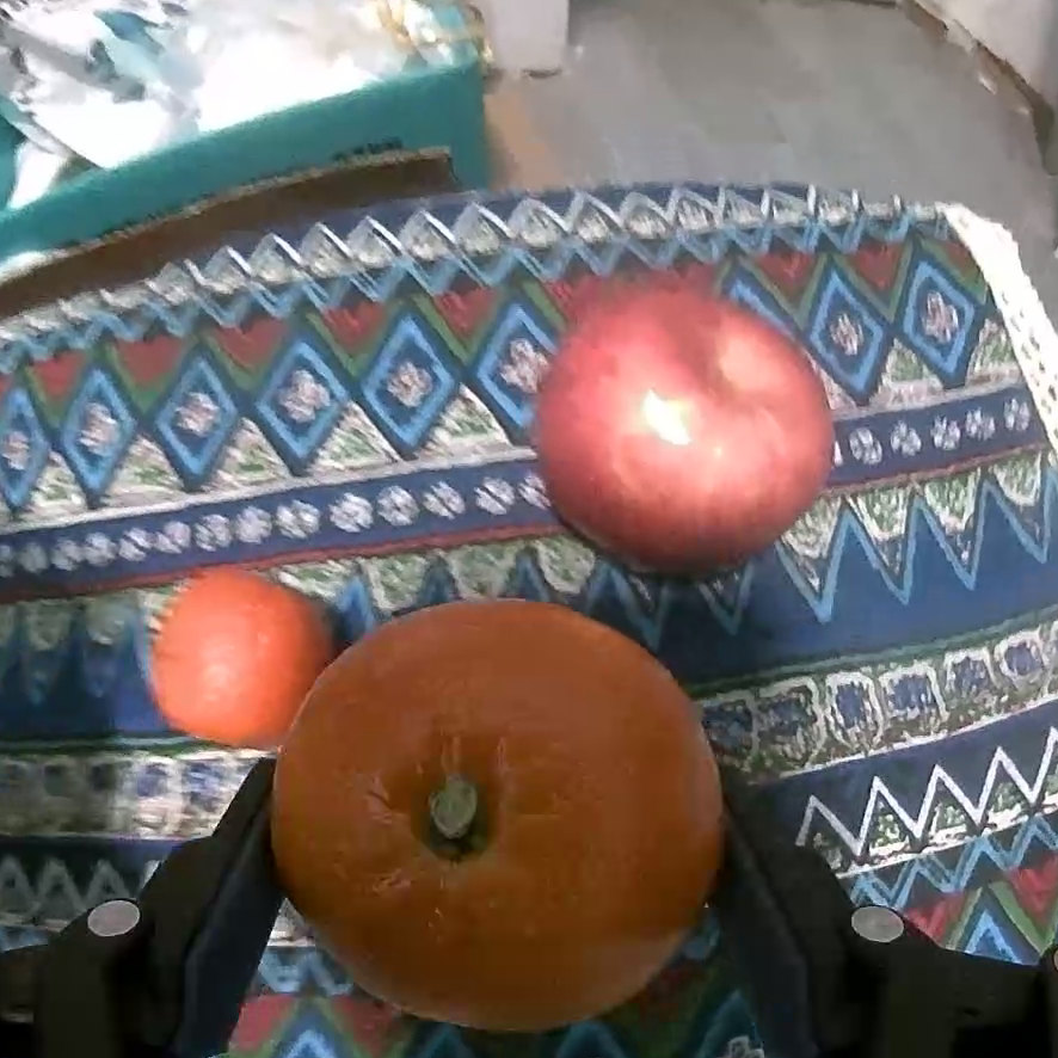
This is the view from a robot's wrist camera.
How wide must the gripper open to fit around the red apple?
6.7 cm
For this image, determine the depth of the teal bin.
33.9 cm
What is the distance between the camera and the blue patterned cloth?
22.5 cm
